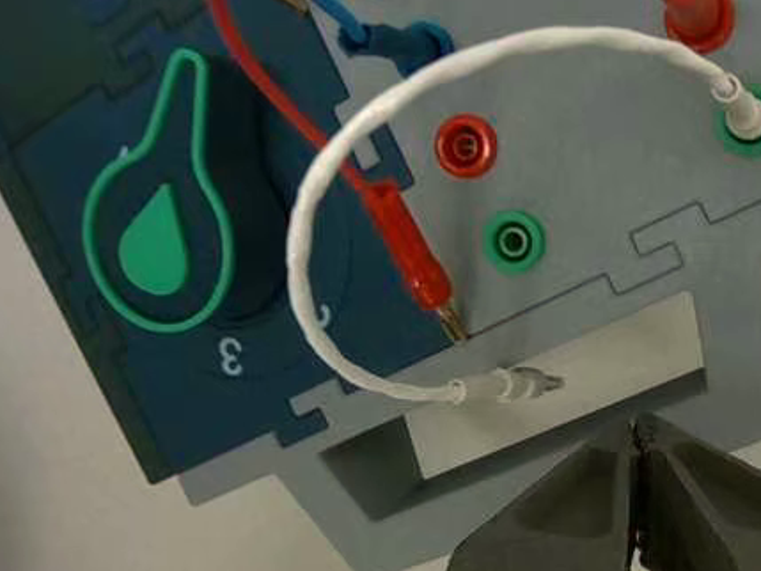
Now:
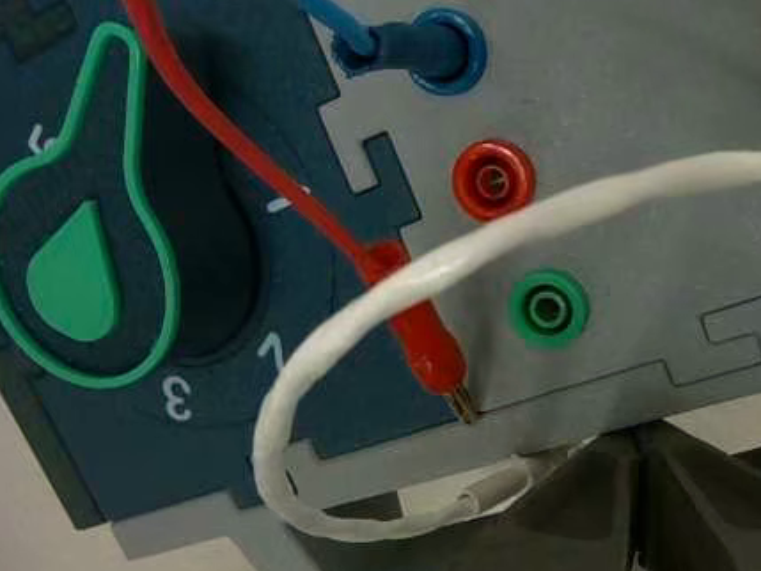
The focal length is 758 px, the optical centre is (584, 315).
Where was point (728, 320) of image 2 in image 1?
[651, 234]
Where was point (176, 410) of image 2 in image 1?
[230, 366]
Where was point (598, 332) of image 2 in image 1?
[553, 256]
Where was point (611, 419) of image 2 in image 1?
[570, 332]
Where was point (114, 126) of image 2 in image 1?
[185, 125]
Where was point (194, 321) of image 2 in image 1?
[244, 278]
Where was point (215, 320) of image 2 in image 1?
[260, 276]
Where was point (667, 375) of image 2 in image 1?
[610, 285]
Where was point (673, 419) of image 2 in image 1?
[621, 327]
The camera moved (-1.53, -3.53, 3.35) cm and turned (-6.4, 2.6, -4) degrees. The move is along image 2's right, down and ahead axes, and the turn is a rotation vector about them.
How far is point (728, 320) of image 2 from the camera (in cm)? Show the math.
Same point in image 1: (651, 234)
Lens distortion: small
With the camera's turn undone = (651, 234) rotated by (6.4, -2.6, 4) degrees = (626, 151)
Shift in y = 151 − 320 = -169 px
Pixels from centre = 151 − 315 = -164 px
Depth = (focal length × move down − pixels from centre × move ahead) / shift = (758 × (-3.53) − (-164) × 3.35) / (-169) = (-2675.74 − (-549.4)) / (-169) = -2126.34 / (-169) = 12.6 cm
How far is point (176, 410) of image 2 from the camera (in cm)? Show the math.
Same point in image 1: (230, 366)
Lens distortion: small
With the camera's turn undone = (230, 366) rotated by (6.4, -2.6, 4) degrees = (187, 255)
Shift in y = 255 − 410 = -155 px
Pixels from centre = 255 − 315 = -60 px
Depth = (focal length × move down − pixels from centre × move ahead) / shift = (758 × (-3.53) − (-60) × 3.35) / (-155) = (-2675.74 − (-201)) / (-155) = -2474.74 / (-155) = 16.0 cm
